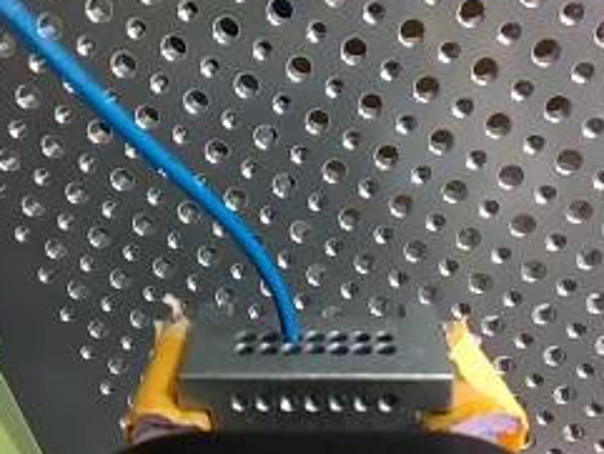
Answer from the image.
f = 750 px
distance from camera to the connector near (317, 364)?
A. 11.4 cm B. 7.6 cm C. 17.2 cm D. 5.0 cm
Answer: A.
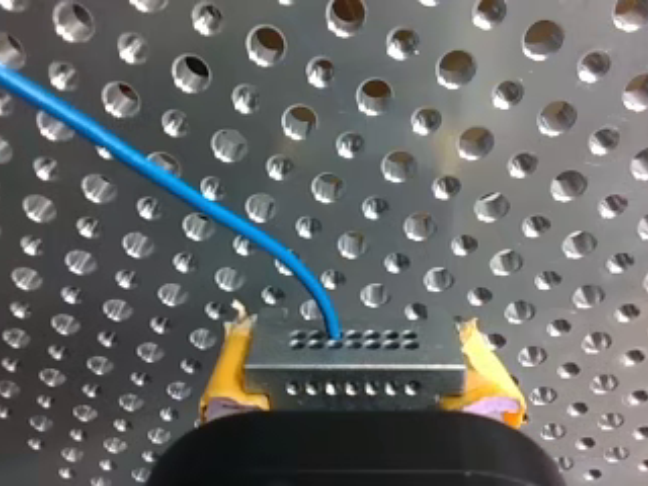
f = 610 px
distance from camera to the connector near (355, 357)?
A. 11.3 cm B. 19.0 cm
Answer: A.
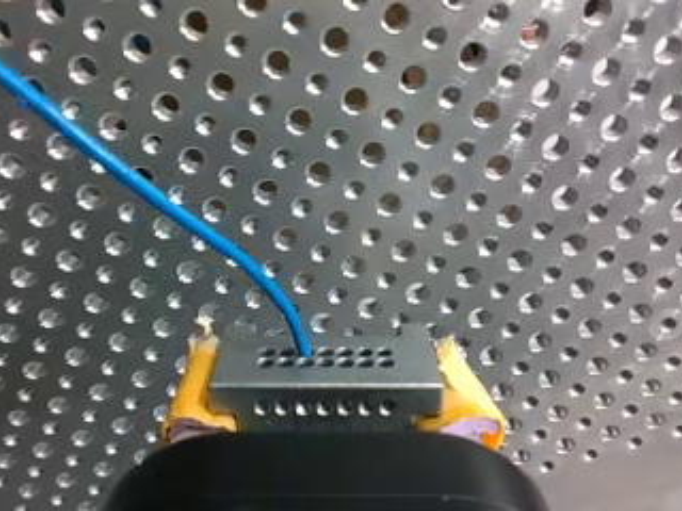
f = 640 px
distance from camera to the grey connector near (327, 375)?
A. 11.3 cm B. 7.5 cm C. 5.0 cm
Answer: A.
